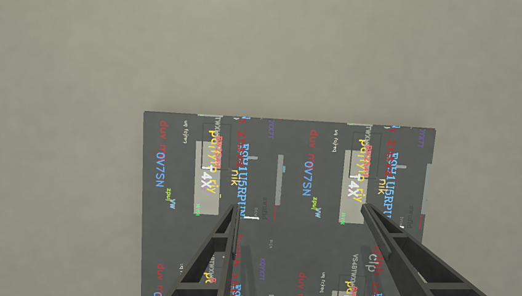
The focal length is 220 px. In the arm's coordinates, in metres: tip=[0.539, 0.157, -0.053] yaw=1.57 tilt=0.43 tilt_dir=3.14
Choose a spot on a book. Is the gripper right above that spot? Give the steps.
Book: at (279, 200)
Going straight down, the gripper lands at: (297, 200)
Gap right in the image ≈ -0.011 m
Gap up in the image ≈ -0.001 m
Image right, in the arm's axes = (cos(yaw), sin(yaw)) = (cos(1.57), sin(1.57)) = (0.001, 1.000)
Image up, in the arm's axes = (-sin(yaw), cos(yaw)) = (-1.000, 0.001)
Move = gap right × image right + gap up × image up = -0.011 × (0.001, 1.000) + (-0.001) × (-1.000, 0.001) = (0.001, -0.011) m
Target = tip + move = (0.539, 0.157) + (0.001, -0.011) = (0.540, 0.146) m
Distance to move = √(0.001² + (-0.011)²) = 0.011 m
Lined up (within 0.02 m)? 0.011 < 0.02, so yes
